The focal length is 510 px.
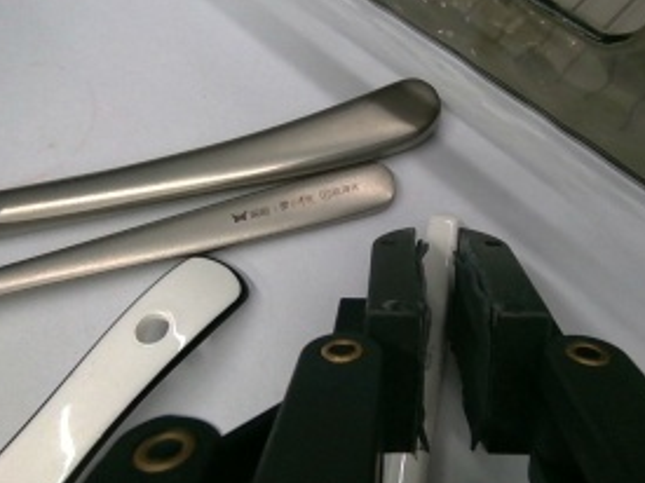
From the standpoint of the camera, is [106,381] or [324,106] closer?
[106,381]

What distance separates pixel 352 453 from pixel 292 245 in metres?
0.074

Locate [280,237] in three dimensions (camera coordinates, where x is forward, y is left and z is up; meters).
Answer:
(0.122, 0.009, 0.001)

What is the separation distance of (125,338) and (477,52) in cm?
10.4

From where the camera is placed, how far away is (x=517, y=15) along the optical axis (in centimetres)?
10.5

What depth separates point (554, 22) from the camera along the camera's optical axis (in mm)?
99

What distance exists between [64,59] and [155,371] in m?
0.100

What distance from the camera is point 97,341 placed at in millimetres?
107

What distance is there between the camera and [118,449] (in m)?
0.058

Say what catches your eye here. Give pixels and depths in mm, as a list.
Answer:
- thin white stick (435,235): 102 mm

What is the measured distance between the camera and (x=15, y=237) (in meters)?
0.130

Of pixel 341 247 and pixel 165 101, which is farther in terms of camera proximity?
pixel 165 101

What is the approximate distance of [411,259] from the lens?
82 mm

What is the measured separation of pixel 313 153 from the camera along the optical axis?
0.123 metres

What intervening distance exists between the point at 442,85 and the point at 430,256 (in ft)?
0.192

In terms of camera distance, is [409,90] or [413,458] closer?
[413,458]

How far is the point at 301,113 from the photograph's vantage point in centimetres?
13.4

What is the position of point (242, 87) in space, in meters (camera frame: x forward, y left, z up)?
(0.139, 0.021, 0.041)
